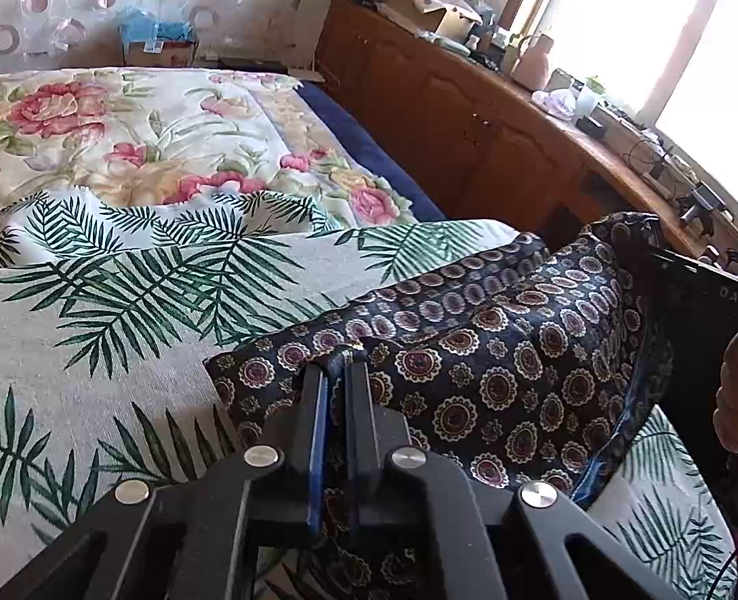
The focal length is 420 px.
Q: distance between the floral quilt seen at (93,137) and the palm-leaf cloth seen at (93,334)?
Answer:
~70.5 centimetres
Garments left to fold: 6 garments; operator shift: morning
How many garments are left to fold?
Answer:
There are 6 garments left to fold.
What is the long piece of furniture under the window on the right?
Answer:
A brown wooden cabinet
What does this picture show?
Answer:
A black gripper is holding a dark patterned piece of fabric over a cloth printed with green palm leaves, in a room with a window.
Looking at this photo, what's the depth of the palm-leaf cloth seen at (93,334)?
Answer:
~17.8 centimetres
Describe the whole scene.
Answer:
In the foreground, a black gripper holds a dark cloth with round medallion patterns, and another dark device and part of a hand are at the right edge. Beneath it is a white cloth with green palm leaves, and behind that is a bedspread with pink flowers. A wooden cabinet cluttered with small items runs below a bright window.
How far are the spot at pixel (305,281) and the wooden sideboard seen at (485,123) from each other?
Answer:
~123.8 centimetres
